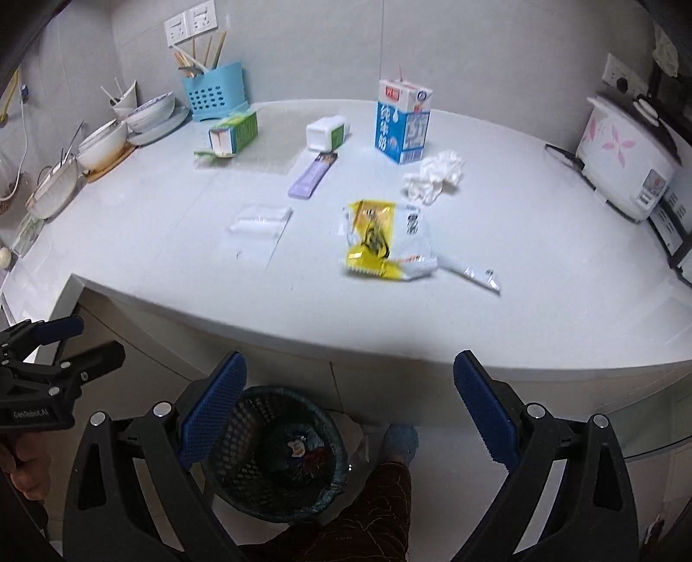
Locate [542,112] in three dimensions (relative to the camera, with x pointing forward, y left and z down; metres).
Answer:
(0.395, -0.431, -0.384)

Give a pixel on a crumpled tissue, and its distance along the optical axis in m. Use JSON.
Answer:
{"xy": [437, 175], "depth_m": 0.266}

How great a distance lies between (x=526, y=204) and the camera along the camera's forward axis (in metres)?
0.294

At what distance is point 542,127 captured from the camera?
16.72 inches

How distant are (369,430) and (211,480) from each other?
1.991 feet

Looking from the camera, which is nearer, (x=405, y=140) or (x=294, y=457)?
(x=405, y=140)

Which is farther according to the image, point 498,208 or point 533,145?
point 533,145

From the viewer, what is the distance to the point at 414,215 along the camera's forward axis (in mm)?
248

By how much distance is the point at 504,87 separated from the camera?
38.6 centimetres

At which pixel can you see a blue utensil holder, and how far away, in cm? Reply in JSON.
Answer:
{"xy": [214, 91], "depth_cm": 41.7}

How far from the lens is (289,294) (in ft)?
0.701

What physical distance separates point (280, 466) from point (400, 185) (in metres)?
0.684

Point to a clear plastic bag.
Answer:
(259,229)

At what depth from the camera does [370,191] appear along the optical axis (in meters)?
0.291

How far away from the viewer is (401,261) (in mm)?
211

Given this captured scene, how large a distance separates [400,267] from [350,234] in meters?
0.062

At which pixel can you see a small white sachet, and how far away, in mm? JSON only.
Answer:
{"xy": [471, 272], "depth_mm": 225}

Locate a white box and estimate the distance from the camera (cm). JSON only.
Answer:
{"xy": [326, 132], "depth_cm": 31.6}

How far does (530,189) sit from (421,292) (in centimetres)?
27.6

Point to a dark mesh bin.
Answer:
(277, 454)

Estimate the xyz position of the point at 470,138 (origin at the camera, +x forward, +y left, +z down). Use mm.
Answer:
(399, -214, -259)

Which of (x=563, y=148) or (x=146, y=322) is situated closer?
(x=146, y=322)

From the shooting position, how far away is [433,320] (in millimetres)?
201
